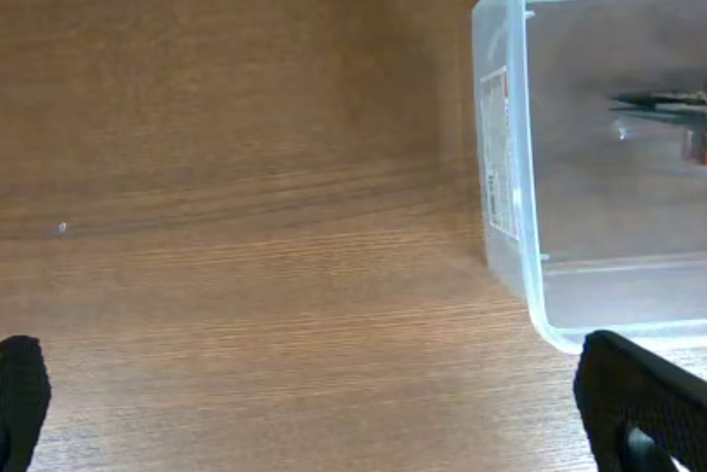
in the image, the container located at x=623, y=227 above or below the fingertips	above
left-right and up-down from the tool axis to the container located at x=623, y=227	right 18.2 centimetres, down 10.7 centimetres
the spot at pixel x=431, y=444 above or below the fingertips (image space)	below
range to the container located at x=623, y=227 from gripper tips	29.9 centimetres
